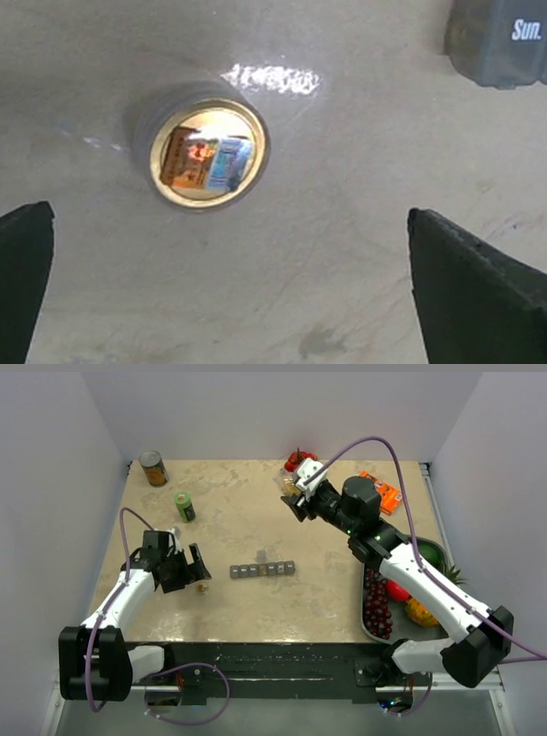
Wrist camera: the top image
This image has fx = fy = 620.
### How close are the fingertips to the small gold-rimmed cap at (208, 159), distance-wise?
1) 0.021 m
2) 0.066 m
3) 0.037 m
3

